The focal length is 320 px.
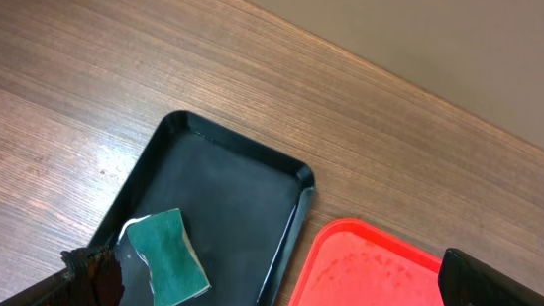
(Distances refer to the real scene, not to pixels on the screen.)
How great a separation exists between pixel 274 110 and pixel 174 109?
128 mm

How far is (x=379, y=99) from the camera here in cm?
46.1

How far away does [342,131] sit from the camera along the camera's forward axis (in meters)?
0.44

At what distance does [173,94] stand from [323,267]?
0.924ft

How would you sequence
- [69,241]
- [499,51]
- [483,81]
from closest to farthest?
[69,241], [499,51], [483,81]

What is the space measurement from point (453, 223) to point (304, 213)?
0.21 m

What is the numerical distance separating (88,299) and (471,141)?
51.5cm

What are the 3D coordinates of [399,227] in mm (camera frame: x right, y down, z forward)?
(162, 95, 404)

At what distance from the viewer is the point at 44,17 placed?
0.42m

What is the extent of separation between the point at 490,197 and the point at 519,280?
4.35 inches

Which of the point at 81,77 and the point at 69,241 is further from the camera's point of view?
the point at 81,77

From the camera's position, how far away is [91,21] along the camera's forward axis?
0.43m

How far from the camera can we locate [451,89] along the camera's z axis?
18.12 inches

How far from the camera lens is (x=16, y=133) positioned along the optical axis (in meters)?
0.37

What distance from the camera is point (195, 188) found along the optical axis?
37.5cm

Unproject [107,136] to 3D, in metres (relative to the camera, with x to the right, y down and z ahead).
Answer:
(-0.194, -0.020, 0.383)

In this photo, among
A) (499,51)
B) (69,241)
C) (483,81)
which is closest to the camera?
(69,241)

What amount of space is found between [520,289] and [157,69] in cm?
43.2

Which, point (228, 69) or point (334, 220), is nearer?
point (334, 220)

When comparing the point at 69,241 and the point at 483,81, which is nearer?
the point at 69,241

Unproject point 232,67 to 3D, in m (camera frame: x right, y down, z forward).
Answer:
(-0.054, -0.116, 0.440)

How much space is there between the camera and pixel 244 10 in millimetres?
473

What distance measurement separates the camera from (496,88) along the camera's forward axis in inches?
16.79
